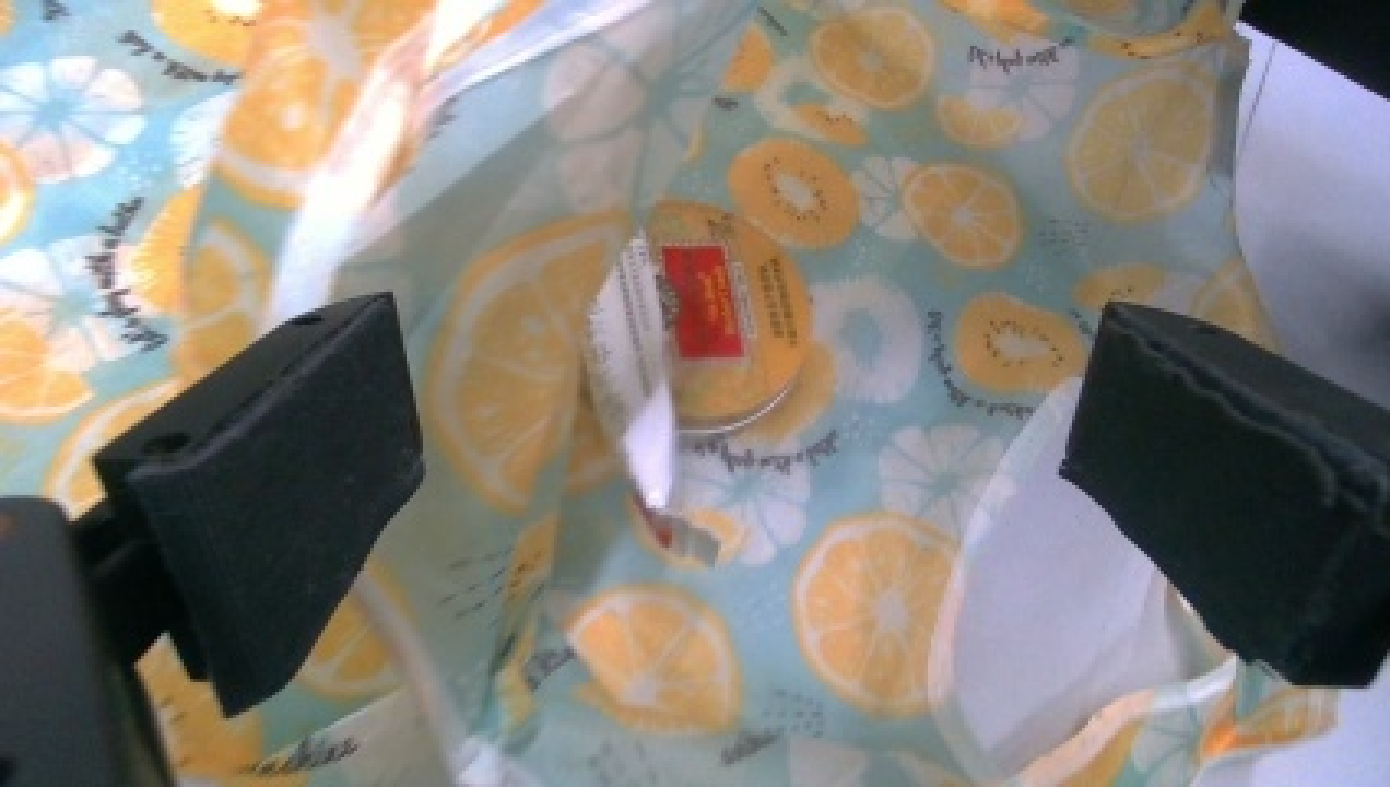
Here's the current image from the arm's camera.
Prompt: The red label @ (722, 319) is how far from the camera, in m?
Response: I'd estimate 0.196m.

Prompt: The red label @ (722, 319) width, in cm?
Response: Something like 1.6cm.

